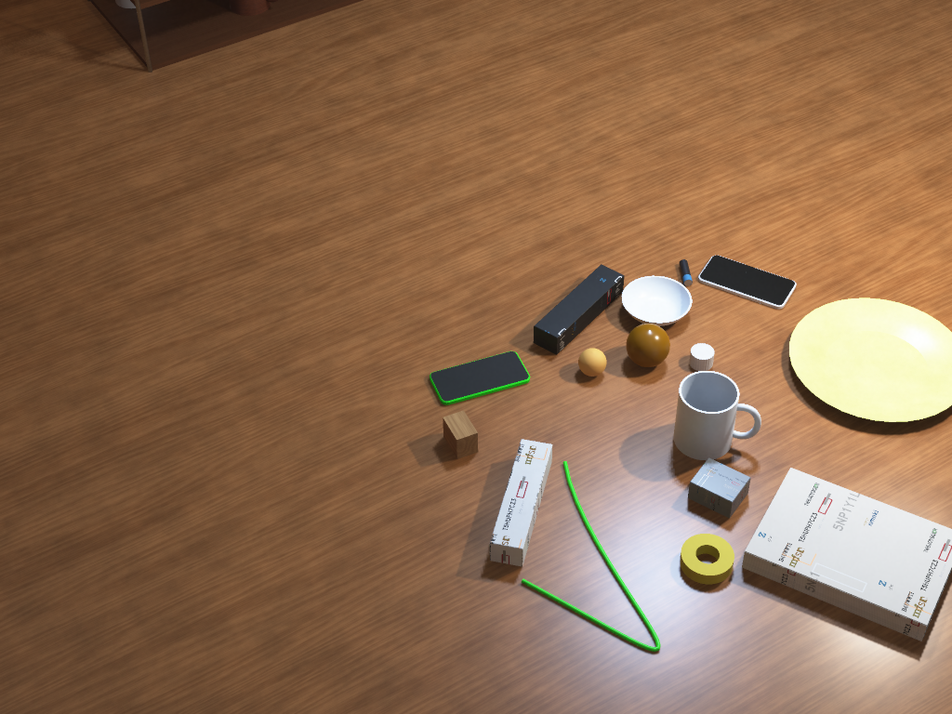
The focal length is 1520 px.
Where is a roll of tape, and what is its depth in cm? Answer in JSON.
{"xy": [701, 568], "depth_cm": 201.6}
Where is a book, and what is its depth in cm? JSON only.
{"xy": [852, 553], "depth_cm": 201.2}
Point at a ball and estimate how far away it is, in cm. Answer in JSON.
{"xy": [592, 362], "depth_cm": 227.3}
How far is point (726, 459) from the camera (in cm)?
217.9
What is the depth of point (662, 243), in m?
2.525
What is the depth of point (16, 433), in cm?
223.0
